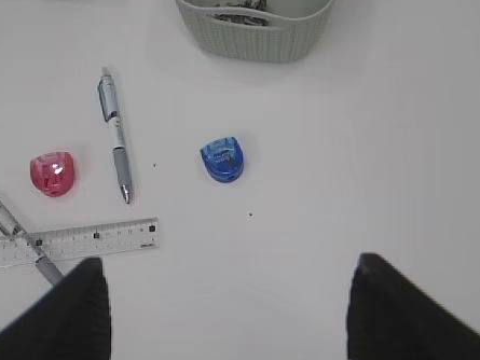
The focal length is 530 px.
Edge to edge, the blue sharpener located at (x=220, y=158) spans 4 cm.
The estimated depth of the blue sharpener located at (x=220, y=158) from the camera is 49 cm.
